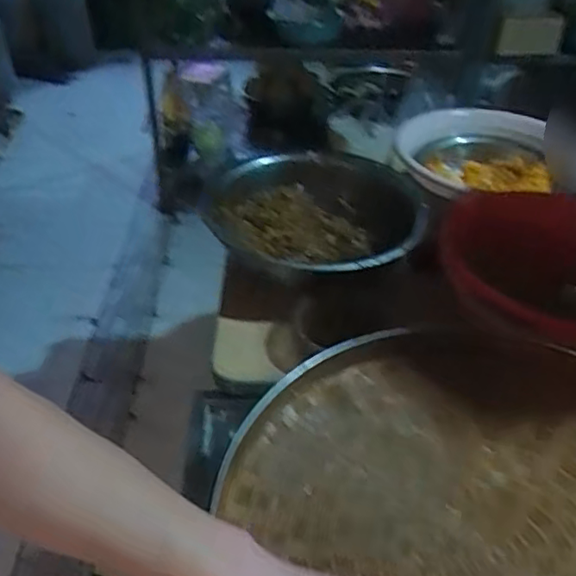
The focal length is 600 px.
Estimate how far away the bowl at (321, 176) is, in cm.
102.2
